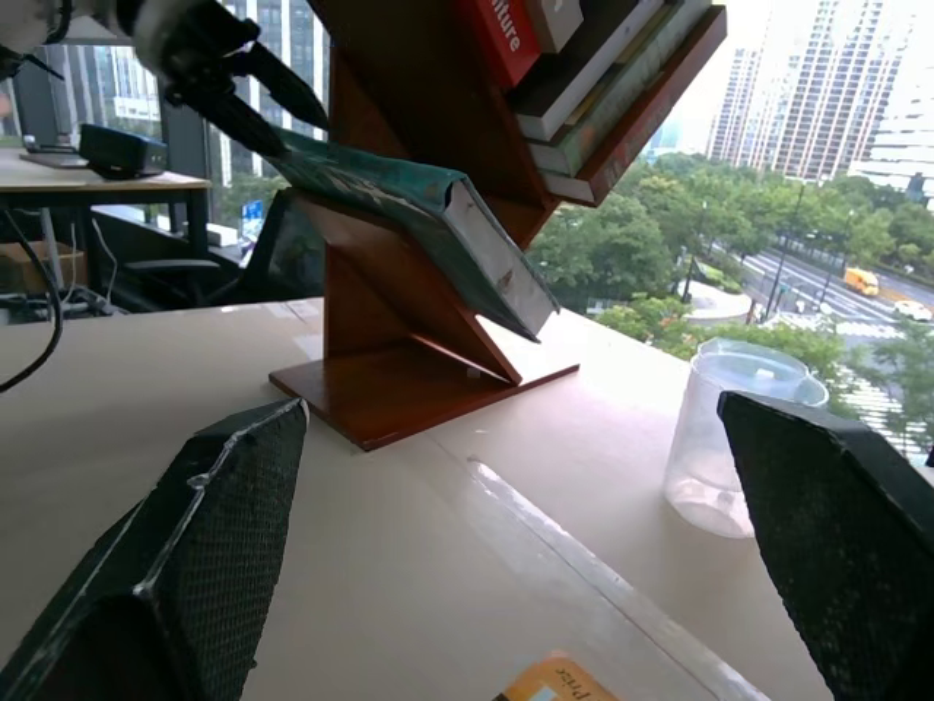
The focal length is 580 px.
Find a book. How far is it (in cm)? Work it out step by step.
Pixel: (585, 189)
Opposite edges: (560, 196), (723, 40)
Size in pixels = √((723 − 560)² + (196 − 40)²) = 226 px
True size ≈ 15.1 cm
Distance = focal length × true size / size in pixels = 580 × 15.1 / 226 = 38.8 cm
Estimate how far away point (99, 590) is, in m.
0.057
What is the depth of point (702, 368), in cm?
37.4
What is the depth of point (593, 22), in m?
0.364
